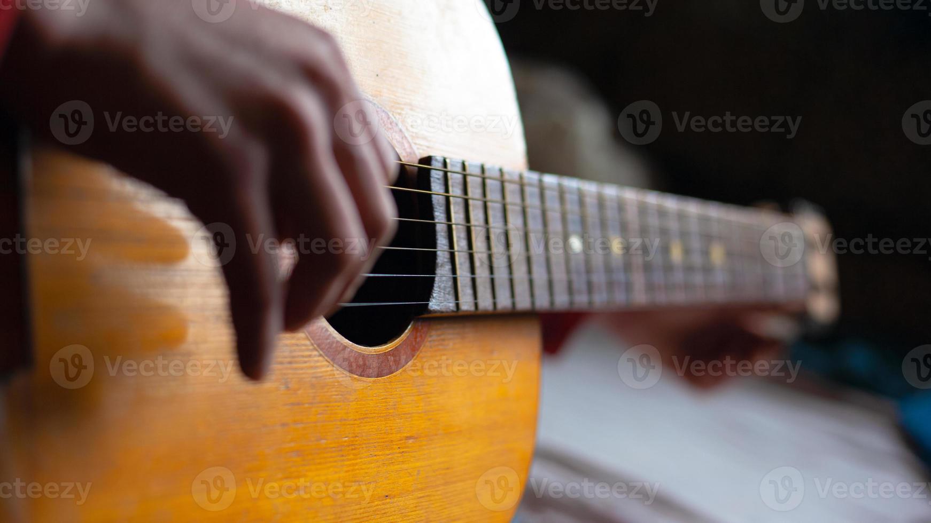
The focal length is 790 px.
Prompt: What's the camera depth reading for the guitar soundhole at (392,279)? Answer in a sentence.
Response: It's 30.9 centimeters away.

